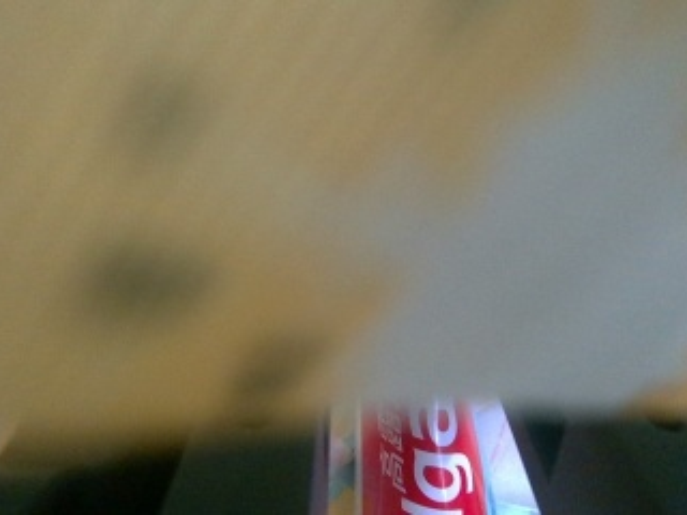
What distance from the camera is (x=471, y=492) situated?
0.099 metres

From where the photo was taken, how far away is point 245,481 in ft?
0.169

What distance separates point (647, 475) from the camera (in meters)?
0.049

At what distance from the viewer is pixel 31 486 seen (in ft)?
0.160

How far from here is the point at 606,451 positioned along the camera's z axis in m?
0.055

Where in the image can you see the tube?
(417, 460)

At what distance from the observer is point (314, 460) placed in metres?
0.056

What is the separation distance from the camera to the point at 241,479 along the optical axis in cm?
5.2

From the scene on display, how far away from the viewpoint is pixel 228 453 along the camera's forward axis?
0.056 m
